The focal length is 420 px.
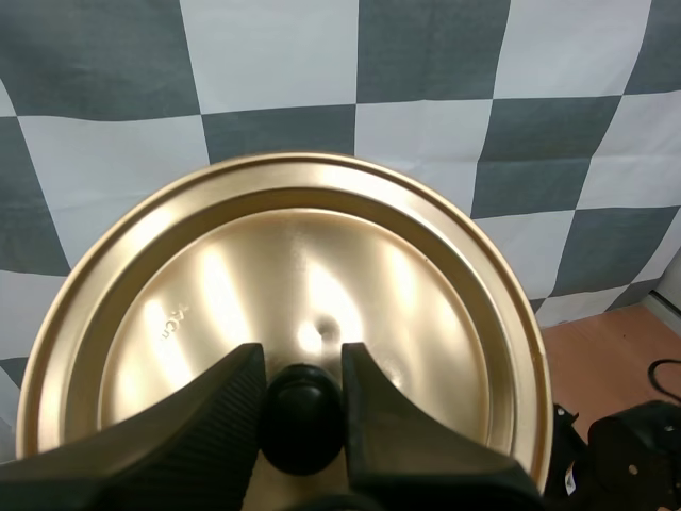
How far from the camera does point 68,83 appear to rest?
350 millimetres

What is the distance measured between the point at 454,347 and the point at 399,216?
0.173ft

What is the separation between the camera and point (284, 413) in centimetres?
11.4

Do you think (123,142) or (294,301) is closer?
(294,301)

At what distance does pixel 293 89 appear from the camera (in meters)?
0.408

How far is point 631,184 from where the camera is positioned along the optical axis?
1.815 ft

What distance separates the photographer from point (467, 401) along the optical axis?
15.1 centimetres

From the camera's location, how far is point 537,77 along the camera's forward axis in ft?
1.477

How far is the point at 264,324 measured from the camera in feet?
0.478

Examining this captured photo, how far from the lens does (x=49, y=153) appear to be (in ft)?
1.223

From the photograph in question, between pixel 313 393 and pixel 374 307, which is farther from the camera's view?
pixel 374 307

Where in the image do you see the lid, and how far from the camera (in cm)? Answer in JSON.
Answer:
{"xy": [404, 299], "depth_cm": 15.5}

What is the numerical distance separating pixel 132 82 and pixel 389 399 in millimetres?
387

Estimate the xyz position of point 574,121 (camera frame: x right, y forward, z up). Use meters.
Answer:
(0.268, 0.487, 0.157)

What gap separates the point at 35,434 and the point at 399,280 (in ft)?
0.419

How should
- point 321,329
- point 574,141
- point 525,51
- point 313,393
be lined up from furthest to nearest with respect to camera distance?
point 574,141 > point 525,51 > point 321,329 > point 313,393

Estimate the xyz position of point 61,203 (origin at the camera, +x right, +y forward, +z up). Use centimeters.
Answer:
(-27.7, 39.5, 4.9)

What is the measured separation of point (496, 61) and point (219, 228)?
0.399m
